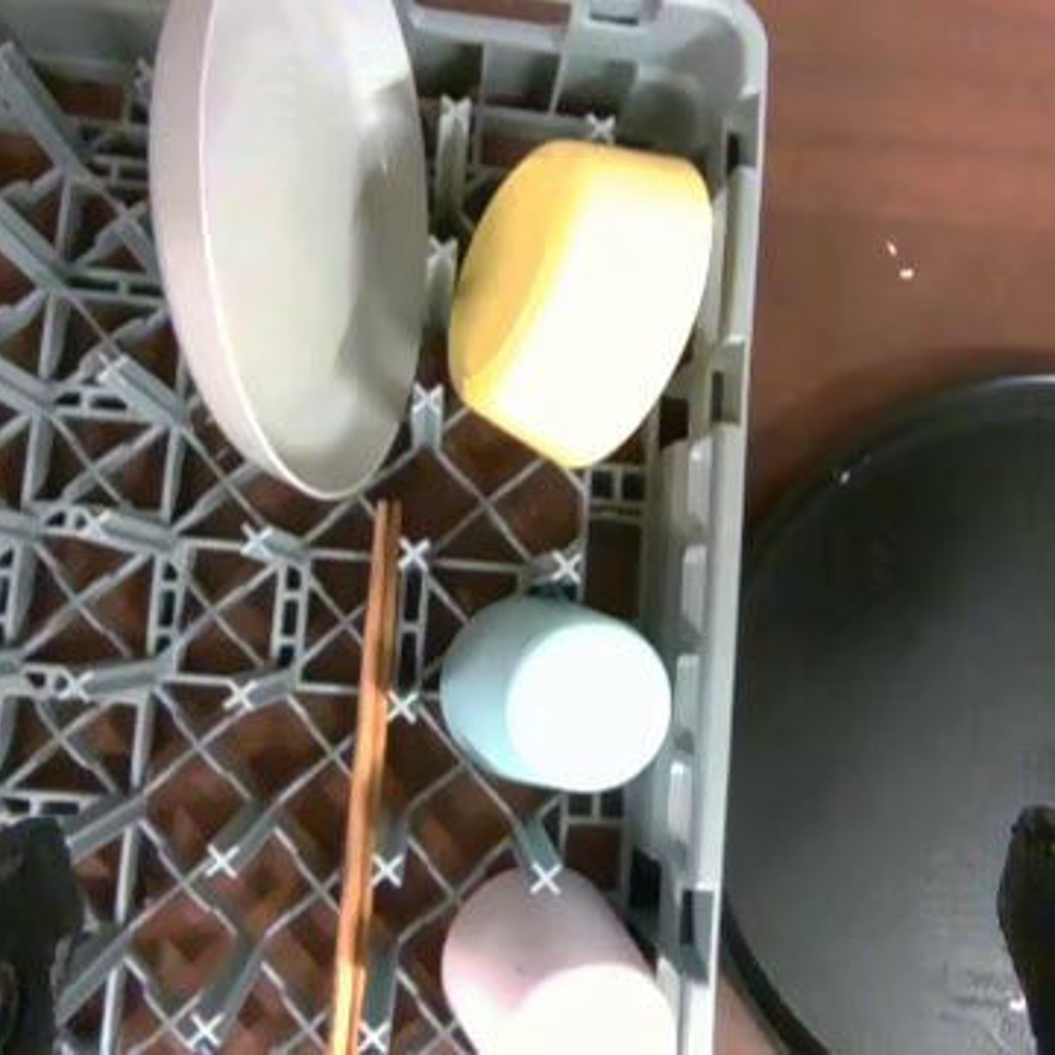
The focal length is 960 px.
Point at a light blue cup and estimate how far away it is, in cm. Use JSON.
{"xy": [555, 678], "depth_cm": 31.3}
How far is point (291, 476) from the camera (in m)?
0.282
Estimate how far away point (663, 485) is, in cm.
39.5
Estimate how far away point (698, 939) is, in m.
0.327
